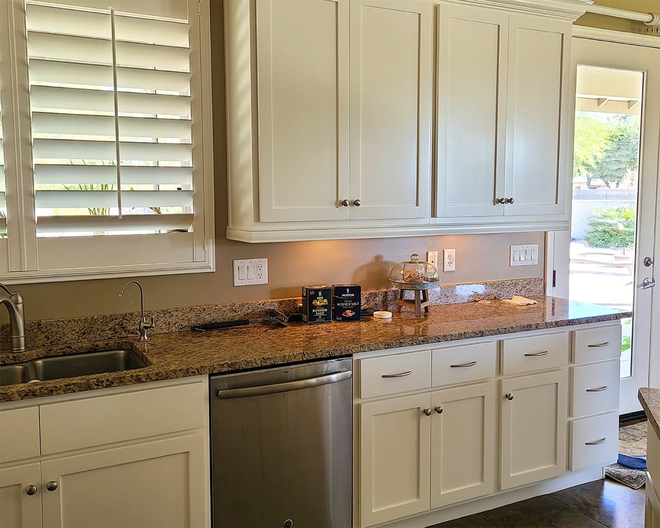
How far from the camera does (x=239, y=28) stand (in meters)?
2.47

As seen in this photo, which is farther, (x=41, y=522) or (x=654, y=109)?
(x=654, y=109)

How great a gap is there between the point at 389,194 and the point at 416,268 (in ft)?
1.53

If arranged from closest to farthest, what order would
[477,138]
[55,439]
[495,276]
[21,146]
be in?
[55,439] → [21,146] → [477,138] → [495,276]

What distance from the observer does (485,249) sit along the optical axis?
11.1 feet

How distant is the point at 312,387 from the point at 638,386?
8.46 ft

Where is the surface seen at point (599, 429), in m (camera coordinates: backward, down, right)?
(-3.06, 0.81, 1.32)

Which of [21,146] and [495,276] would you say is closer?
[21,146]

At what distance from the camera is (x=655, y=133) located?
3.83 metres

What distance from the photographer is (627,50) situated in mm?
3678

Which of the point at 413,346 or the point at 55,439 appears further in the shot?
the point at 413,346

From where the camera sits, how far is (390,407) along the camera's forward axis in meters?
2.51

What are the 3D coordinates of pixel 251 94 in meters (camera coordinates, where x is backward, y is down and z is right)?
(-2.40, -0.65, -0.30)

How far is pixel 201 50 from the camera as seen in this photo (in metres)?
2.59

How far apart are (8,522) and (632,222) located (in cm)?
359

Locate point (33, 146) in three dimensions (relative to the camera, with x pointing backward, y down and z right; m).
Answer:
(-2.30, -0.44, -1.10)

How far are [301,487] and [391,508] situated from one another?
441 mm

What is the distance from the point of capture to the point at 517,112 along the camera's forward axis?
9.74 feet

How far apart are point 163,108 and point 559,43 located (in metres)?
1.92

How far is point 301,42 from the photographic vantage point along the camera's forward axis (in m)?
2.45

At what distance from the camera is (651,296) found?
392cm

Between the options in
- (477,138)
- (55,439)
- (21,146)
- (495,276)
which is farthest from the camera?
(495,276)

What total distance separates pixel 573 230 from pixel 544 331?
3.59 feet
